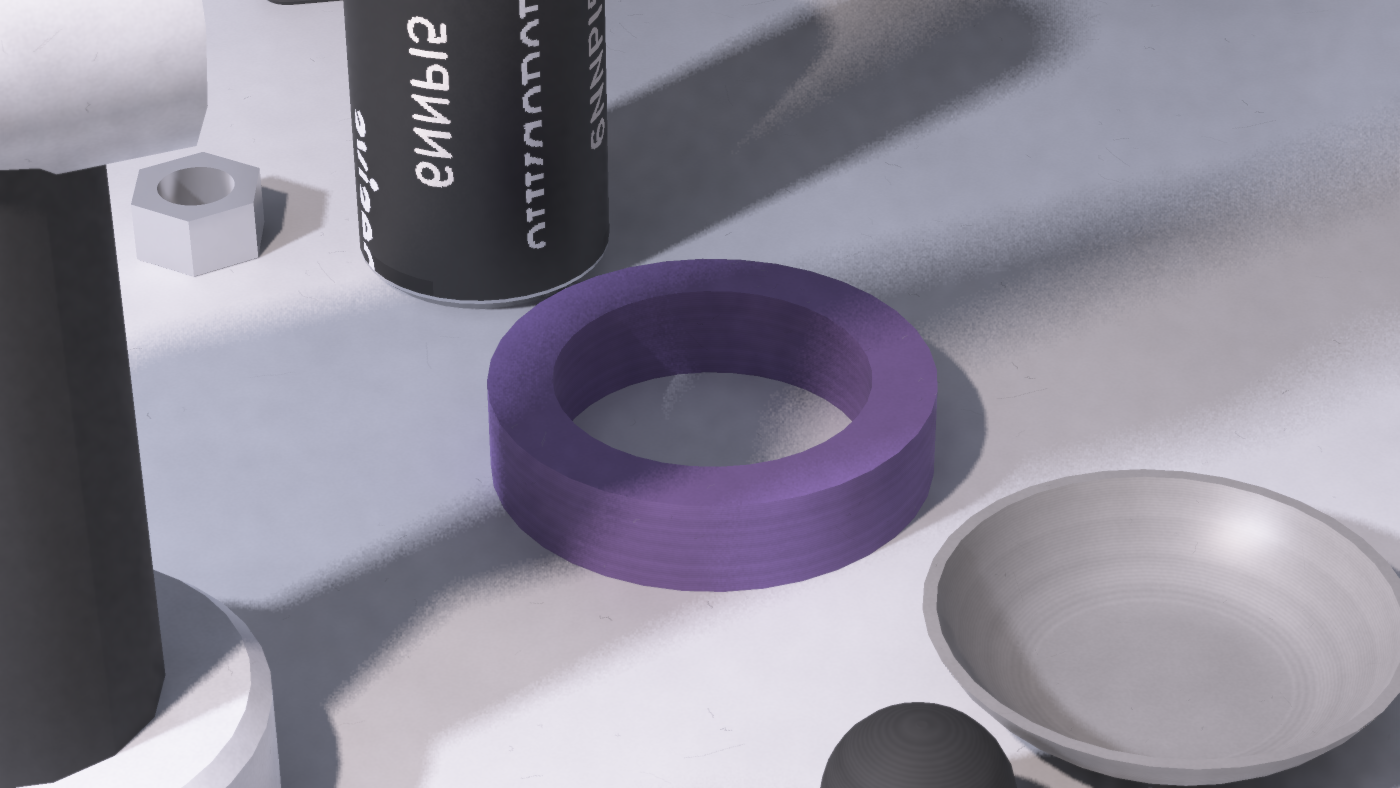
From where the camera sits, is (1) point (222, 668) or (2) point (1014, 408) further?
(2) point (1014, 408)

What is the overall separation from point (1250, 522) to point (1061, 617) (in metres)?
0.049

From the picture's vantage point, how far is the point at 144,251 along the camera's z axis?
0.868m

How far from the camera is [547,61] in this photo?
0.813 m

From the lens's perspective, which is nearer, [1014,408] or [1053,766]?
[1053,766]

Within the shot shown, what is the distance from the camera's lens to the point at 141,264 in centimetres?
86.9

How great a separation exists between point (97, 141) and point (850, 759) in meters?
0.193

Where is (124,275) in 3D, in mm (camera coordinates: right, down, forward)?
(-151, -31, 865)

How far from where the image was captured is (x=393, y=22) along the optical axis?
2.645 ft

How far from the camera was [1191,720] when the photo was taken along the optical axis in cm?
70.4

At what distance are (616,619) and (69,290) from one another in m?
0.190

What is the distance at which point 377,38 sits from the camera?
31.99 inches

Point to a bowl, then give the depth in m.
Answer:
[1167,624], 0.732 m

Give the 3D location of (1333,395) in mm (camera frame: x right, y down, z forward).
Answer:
(157, 0, 816)

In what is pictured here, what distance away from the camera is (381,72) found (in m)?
0.817

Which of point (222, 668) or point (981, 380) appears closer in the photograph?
point (222, 668)

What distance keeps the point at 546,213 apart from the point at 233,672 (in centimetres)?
20.4

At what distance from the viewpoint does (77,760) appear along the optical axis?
25.25 inches
